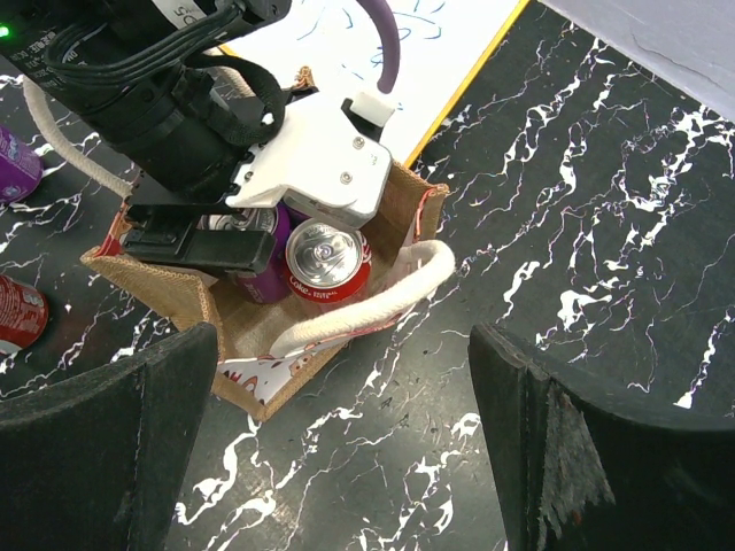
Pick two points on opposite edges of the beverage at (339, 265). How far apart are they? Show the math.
Real size ≈ 5.8 cm
Endpoints: (287, 265), (370, 265)
Apparent size = 370 − 287 = 83 px
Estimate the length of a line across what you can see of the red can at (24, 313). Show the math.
Real size ≈ 5.6 cm
Endpoints: (24, 285), (24, 348)
Apparent size = 348 − 285 = 63 px
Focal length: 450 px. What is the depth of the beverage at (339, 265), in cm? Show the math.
Distance from the camera = focal length × real size / apparent size = 450 × 5.8 / 83 = 31.4 cm
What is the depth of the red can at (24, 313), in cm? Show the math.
Distance from the camera = focal length × real size / apparent size = 450 × 5.6 / 63 = 40.0 cm
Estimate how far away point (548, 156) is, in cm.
47.0
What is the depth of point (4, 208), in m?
0.446
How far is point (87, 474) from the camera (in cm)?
7.7
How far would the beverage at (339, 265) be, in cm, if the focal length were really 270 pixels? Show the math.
Distance from the camera = focal length × real size / apparent size = 270 × 5.8 / 83 = 18.9 cm
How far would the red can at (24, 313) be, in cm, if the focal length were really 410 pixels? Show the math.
Distance from the camera = focal length × real size / apparent size = 410 × 5.6 / 63 = 36.4 cm
